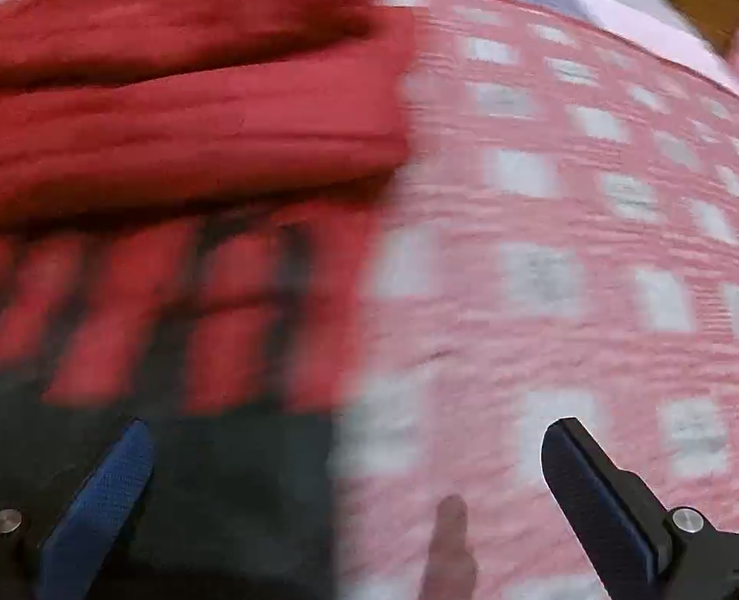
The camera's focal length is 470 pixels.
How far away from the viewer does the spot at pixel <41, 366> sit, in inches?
5.5in
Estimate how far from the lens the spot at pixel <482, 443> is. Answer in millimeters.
173mm
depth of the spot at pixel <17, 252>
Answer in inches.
6.5in
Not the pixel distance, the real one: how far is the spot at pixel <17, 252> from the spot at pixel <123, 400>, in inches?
3.7in
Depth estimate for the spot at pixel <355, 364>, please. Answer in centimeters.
18.5cm
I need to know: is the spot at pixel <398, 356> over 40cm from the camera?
No
